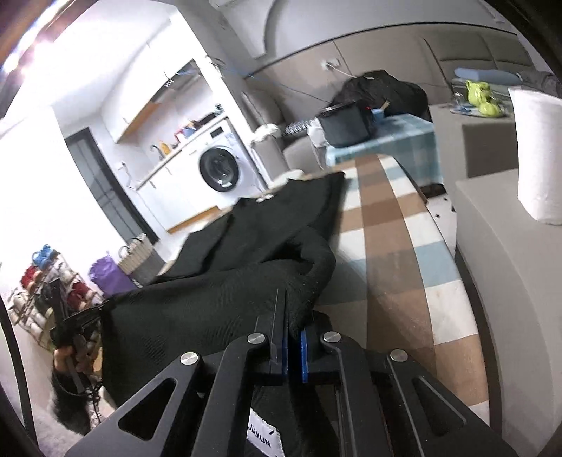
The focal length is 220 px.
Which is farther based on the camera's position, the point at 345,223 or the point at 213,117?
the point at 213,117

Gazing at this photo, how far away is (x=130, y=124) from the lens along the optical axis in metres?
2.018

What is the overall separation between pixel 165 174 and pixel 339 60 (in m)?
2.445

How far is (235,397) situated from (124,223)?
126.21 inches

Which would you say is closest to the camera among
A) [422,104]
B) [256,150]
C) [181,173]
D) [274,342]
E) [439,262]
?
[274,342]

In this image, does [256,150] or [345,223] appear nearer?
[345,223]

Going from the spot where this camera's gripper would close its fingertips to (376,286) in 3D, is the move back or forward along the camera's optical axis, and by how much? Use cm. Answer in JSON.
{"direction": "forward", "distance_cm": 8.7}

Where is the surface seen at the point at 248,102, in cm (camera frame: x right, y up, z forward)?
(-38.2, 131.3, 166.9)

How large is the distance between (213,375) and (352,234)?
27.6cm

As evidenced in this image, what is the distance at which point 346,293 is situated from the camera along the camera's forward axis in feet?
0.752

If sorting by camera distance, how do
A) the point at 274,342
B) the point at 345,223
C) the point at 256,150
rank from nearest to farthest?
the point at 274,342 → the point at 345,223 → the point at 256,150

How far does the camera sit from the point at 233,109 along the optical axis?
65.08 inches

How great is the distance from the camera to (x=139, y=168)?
2.563 meters

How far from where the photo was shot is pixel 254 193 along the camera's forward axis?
2.133m

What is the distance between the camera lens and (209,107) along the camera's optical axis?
218.0 centimetres

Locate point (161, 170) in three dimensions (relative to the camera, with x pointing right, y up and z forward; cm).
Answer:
(-159.8, 90.4, 223.2)

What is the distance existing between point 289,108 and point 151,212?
7.844ft

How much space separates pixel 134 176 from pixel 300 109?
251.9 centimetres

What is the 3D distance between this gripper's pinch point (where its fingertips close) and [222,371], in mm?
74

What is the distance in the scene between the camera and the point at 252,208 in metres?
0.520

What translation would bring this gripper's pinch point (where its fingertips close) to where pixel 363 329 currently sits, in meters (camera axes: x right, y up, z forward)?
(0.069, -0.045, 0.056)

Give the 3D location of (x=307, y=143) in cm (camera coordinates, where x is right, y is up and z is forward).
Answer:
(13.6, 77.7, 155.4)

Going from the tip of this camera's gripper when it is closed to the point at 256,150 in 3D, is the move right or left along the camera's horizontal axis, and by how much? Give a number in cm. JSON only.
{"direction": "left", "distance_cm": 27.4}

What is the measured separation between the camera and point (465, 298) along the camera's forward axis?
147 millimetres

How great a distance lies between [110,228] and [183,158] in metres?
1.103

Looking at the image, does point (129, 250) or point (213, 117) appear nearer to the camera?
point (129, 250)

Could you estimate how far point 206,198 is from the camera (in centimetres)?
238.0
